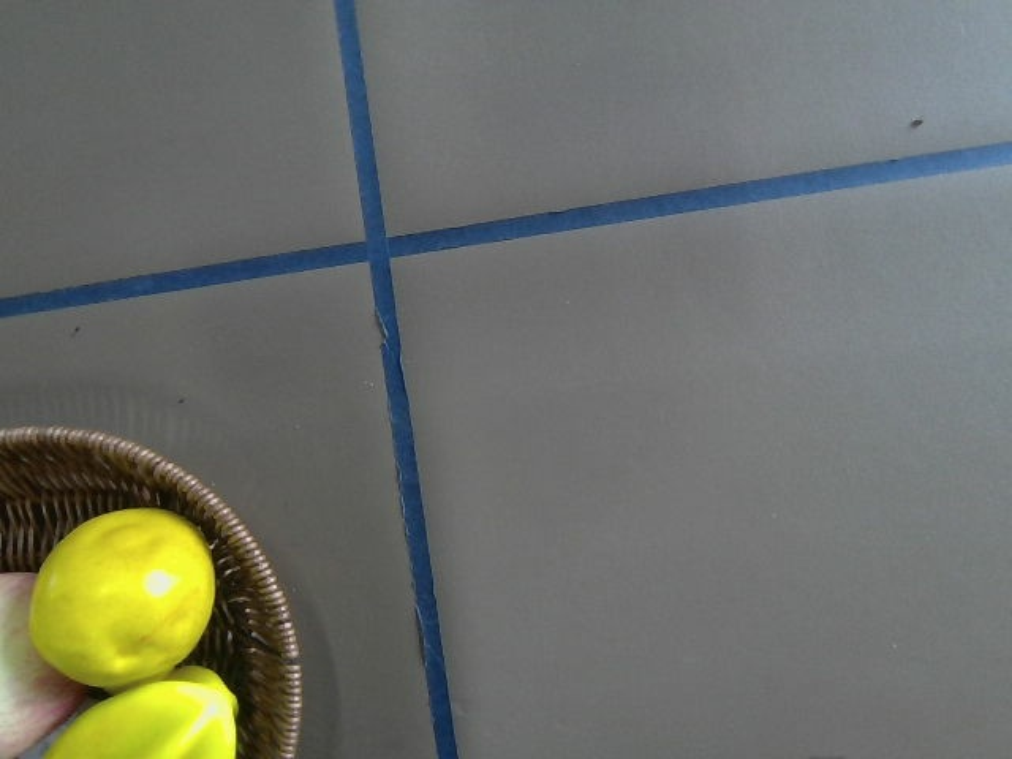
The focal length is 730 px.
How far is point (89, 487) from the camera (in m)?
0.36
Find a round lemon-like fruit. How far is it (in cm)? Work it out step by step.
Pixel: (124, 589)
Opposite edges: (122, 511), (122, 687)
Size in the image = 687 - 511 = 176 px
Actual size ≈ 7.2 cm
Depth = focal length · actual size / size in the image = 730 · 7.2 / 176 = 29.9 cm
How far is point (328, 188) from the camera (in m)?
0.36
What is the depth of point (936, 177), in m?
0.34
